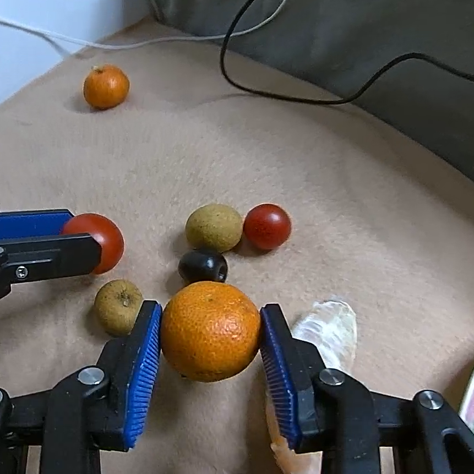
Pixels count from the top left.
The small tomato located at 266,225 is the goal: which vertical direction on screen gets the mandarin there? up
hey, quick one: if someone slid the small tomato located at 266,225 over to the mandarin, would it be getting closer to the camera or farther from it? closer
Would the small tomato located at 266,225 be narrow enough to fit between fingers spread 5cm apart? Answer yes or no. yes
